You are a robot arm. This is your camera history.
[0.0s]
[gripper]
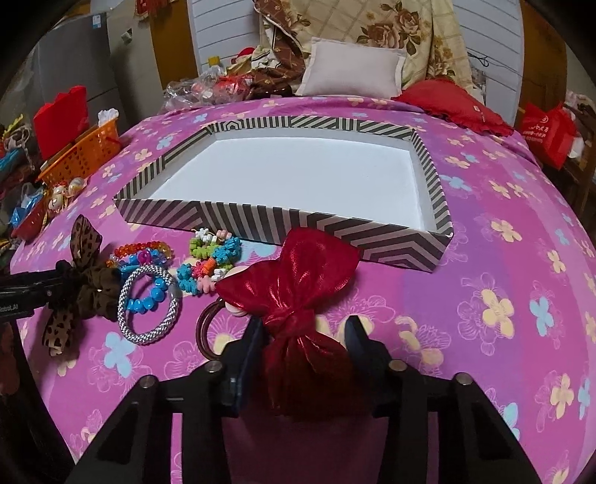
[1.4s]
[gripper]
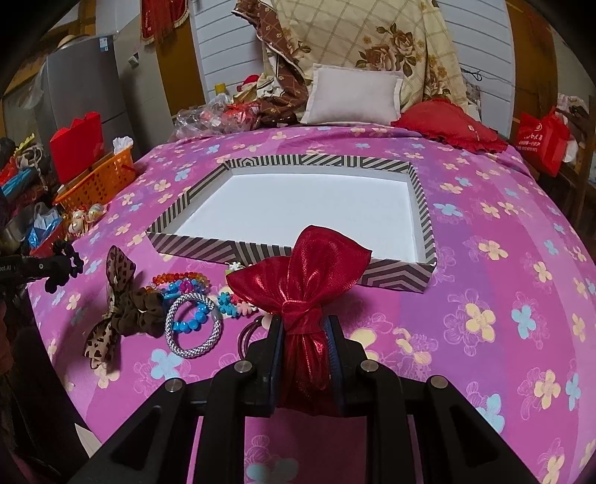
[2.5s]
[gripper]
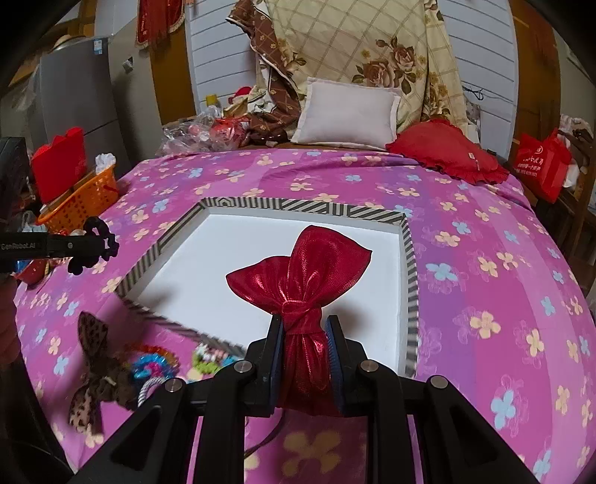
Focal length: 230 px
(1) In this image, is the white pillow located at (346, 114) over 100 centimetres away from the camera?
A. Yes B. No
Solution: B
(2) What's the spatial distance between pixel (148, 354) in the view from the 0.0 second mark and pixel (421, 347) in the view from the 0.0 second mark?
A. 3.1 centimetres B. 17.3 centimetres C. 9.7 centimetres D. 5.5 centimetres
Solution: B
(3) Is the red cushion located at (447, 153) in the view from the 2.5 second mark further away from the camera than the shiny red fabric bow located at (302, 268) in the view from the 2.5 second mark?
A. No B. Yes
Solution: B
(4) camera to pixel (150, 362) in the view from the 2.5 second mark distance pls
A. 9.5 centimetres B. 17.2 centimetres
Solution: B
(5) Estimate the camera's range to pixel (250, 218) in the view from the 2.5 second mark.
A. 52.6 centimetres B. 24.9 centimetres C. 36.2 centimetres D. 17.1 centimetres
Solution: C
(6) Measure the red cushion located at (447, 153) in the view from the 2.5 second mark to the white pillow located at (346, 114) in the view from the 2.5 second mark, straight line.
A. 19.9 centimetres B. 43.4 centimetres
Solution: B
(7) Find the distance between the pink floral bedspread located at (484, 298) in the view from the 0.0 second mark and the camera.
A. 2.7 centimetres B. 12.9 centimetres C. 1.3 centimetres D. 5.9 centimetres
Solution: B
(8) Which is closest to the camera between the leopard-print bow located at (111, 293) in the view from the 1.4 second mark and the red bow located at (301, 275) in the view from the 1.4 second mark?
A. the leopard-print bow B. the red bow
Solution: B
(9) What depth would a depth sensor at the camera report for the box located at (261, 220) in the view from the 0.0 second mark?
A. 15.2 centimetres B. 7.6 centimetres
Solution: A
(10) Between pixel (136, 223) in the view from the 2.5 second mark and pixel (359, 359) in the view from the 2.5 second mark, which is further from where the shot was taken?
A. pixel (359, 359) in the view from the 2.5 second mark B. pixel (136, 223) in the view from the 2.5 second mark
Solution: B
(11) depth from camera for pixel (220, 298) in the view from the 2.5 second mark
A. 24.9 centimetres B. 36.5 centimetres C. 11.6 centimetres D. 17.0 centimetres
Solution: A
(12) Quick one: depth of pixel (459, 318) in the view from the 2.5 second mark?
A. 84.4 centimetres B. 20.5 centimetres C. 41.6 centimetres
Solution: B
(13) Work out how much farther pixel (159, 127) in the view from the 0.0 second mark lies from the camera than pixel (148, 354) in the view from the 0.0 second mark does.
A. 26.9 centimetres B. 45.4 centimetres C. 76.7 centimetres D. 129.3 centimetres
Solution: B
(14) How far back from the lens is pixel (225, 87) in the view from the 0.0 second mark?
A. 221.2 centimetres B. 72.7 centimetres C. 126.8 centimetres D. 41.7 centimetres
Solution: B
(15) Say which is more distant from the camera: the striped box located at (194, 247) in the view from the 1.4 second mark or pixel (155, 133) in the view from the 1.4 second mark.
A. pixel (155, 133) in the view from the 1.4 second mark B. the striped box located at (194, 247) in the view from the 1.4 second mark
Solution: A
